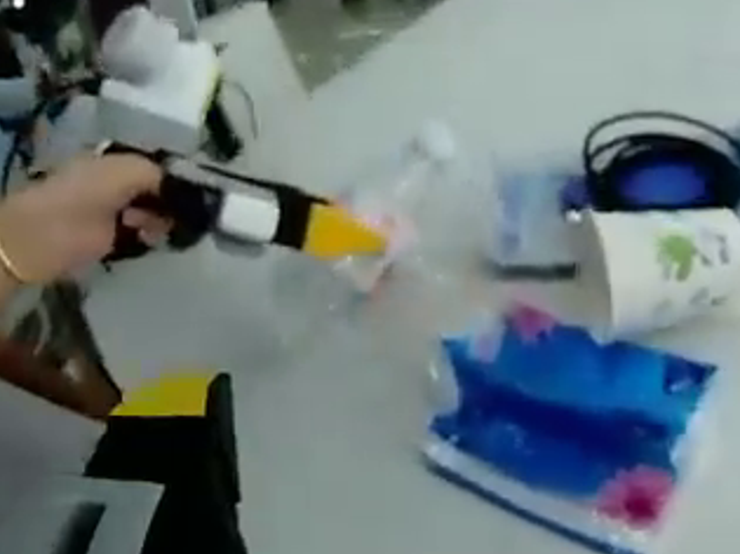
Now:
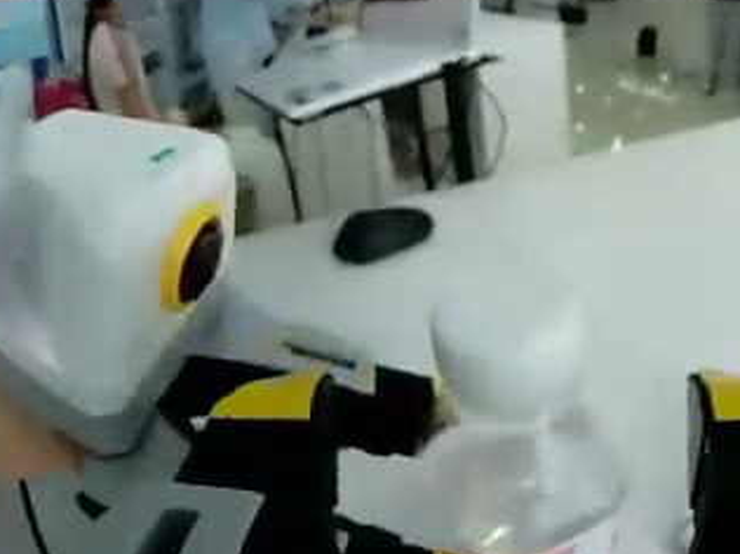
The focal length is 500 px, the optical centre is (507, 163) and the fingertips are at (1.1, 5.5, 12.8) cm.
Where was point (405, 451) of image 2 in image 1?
[296, 245]
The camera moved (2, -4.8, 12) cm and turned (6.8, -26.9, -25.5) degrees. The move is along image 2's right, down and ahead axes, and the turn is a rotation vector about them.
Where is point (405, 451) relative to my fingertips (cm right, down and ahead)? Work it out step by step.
In image 1: (296, 245)
Lens distortion: too large to triangulate
Depth ≈ 14.7 cm
Right of the camera ≈ -3.5 cm
Down from the camera ≈ 9.8 cm
From the fingertips = (right, down, depth) − fingertips = (-3.5, 9.8, 14.7) − (1.1, 5.5, 12.8) = (-4.6, 4.3, 1.9) cm
Between the fingers? no
